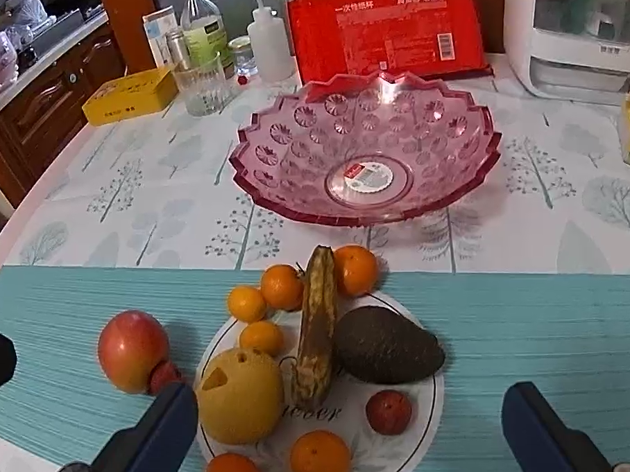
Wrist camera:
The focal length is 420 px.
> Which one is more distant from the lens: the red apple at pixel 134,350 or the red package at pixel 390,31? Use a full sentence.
Comparing the red package at pixel 390,31 and the red apple at pixel 134,350, the more distant object is the red package.
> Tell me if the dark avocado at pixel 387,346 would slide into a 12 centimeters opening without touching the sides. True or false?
true
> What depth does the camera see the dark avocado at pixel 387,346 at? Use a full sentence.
The z-distance from the camera to the dark avocado at pixel 387,346 is 29.2 centimeters.
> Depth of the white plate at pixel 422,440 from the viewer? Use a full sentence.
Seen from the camera, the white plate at pixel 422,440 lies at a depth of 28.9 centimeters.
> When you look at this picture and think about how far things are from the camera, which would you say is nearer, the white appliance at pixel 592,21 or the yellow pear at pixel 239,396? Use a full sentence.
The nearer to the camera, of the white appliance at pixel 592,21 and the yellow pear at pixel 239,396, is the yellow pear.
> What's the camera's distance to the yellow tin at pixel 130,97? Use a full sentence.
Along the camera's viewing axis, the yellow tin at pixel 130,97 is 64.3 centimeters out.
